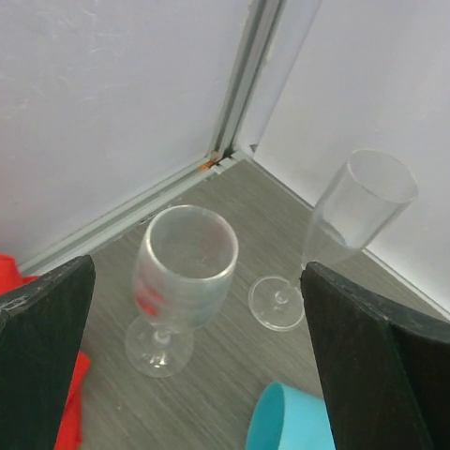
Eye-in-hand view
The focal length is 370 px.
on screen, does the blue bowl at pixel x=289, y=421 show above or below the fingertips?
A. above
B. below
B.
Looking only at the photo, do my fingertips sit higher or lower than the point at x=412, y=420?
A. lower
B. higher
B.
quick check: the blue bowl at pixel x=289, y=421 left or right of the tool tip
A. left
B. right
B.
